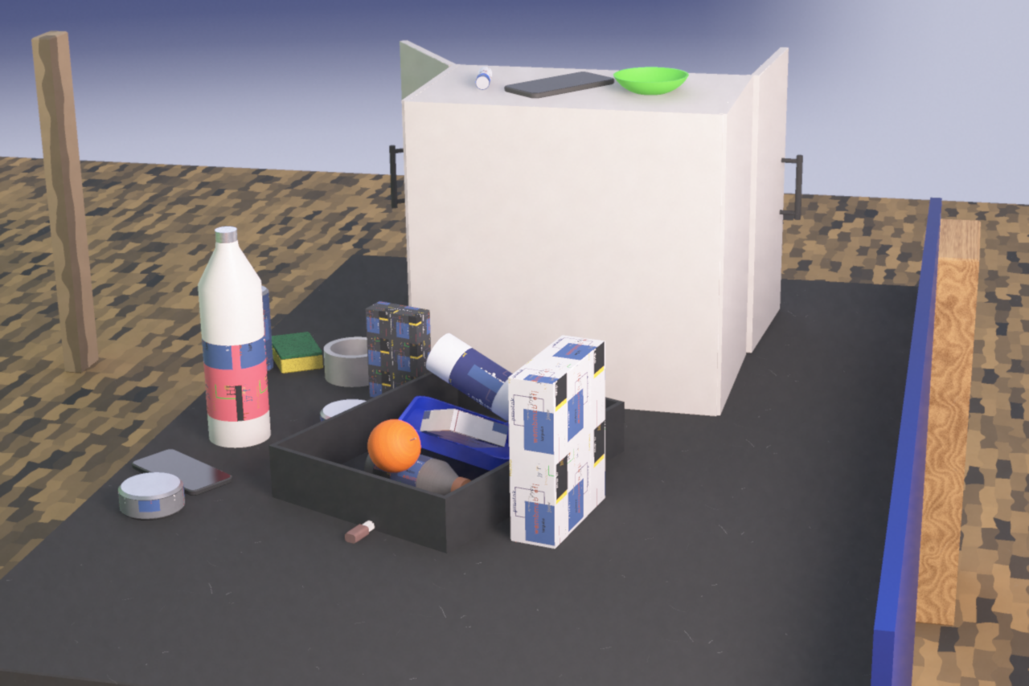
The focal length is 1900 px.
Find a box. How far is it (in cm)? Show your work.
Pixel: (395, 345)
Edge pixels: (397, 304), (400, 385)
Apparent size = √((400 - 397)² + (385 - 304)²) = 81 px
Real size ≈ 12.0 cm
Depth = focal length × real size / apparent size = 1900 × 12.0 / 81 = 281.5 cm
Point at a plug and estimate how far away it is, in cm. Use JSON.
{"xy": [358, 532], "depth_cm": 241.6}
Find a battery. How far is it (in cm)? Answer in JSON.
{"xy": [483, 78], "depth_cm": 282.3}
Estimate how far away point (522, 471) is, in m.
2.373
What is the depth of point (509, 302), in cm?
282.6
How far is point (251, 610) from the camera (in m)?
2.247
